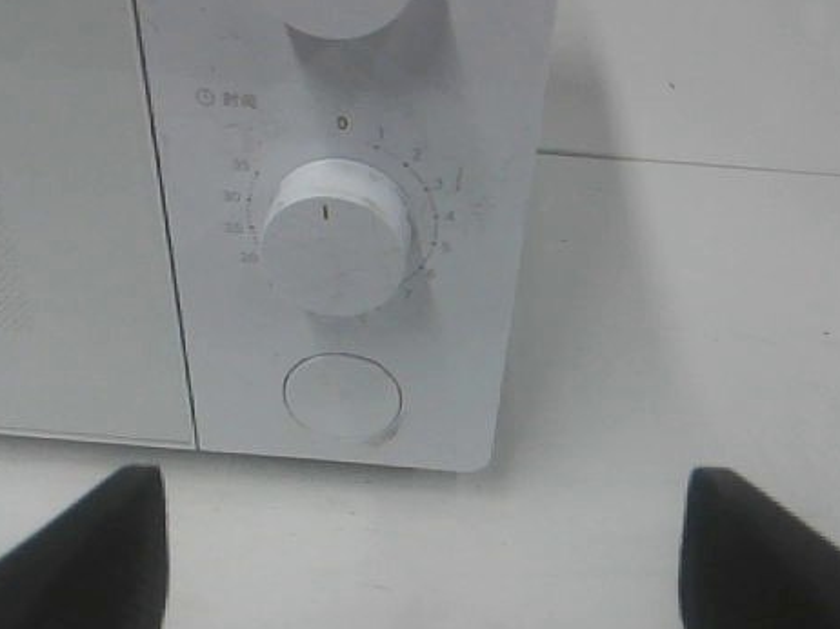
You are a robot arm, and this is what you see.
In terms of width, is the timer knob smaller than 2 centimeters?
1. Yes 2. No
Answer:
2
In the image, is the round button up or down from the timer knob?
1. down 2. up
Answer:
1
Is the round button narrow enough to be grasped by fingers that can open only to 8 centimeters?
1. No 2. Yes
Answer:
2
